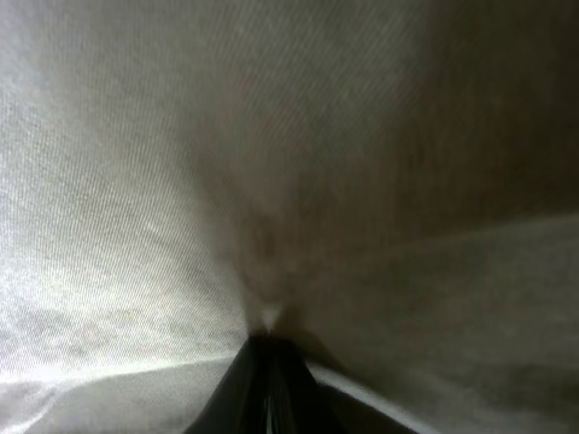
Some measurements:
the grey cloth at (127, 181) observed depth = 8.4 centimetres.
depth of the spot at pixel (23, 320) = 10.4 centimetres.
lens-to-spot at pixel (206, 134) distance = 7.7 centimetres.
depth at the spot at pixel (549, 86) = 6.6 centimetres.
